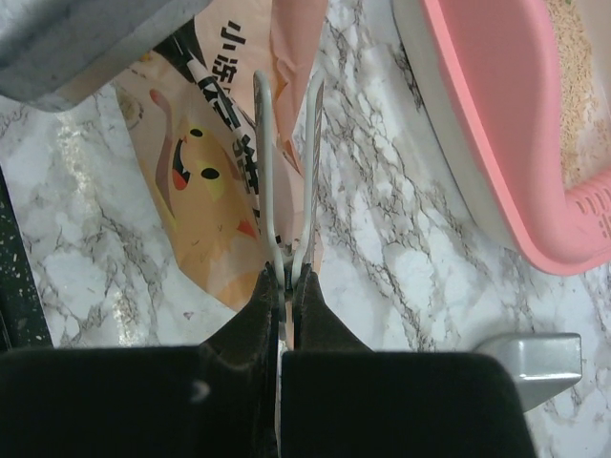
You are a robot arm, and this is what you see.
<question>Is the separation between the spot at (170, 104) and the camera under 14 cm?</question>
<answer>no</answer>
<question>What's the depth of the spot at (161, 389) in this frame (cm)? No need to be exact. Just the number.</question>
<answer>3</answer>
<question>The spot at (170, 104) is how far from the spot at (318, 298) (cm)? No need to be exact. Just the number.</question>
<answer>17</answer>
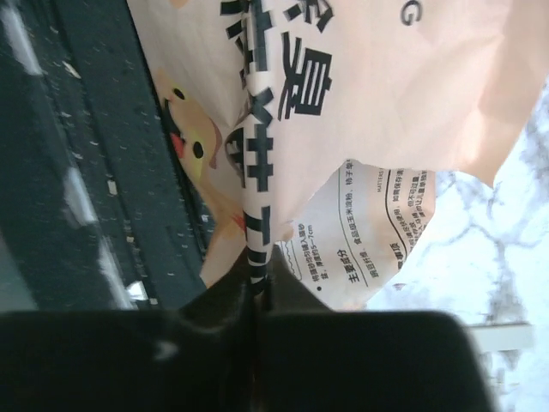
<question>Is the separation between the spot at (204, 85) and the camera under 20 cm?</question>
<answer>yes</answer>
<question>What's the depth of the spot at (264, 140) in this frame (cm)? No need to be exact. Just the number.</question>
<answer>9</answer>
<question>The spot at (451, 227) is how far from the spot at (332, 214) (cm)? No need to be exact. Just the number.</question>
<answer>15</answer>
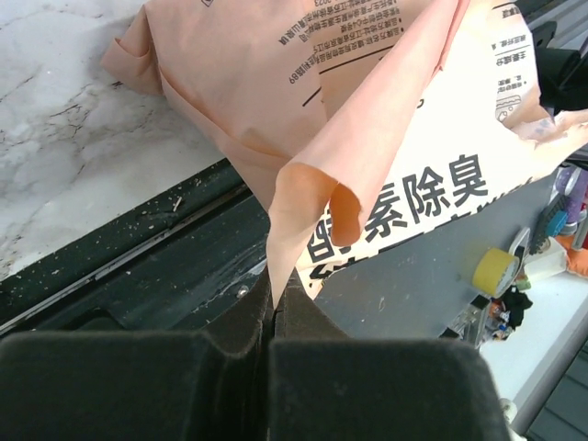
<question>Is the separation between the spot at (520, 382) and the camera under 300 cm?</question>
<answer>yes</answer>
<question>What's the depth of the spot at (299, 221) in this frame (cm)? No need to be exact. Just the number.</question>
<answer>10</answer>
<question>The spot at (520, 382) is how far from the spot at (268, 49) (cm)? No need to be exact. Just the number.</question>
<answer>237</answer>
